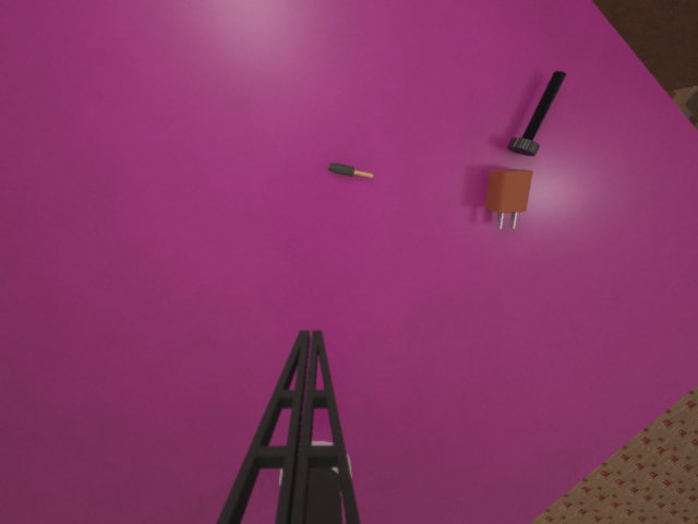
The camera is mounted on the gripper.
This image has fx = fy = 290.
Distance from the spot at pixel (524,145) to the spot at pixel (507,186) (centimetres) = 3.5
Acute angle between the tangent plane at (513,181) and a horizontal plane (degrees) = 1
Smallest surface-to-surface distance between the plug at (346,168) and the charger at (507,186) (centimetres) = 10.8
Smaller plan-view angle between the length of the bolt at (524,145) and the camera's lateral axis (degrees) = 70
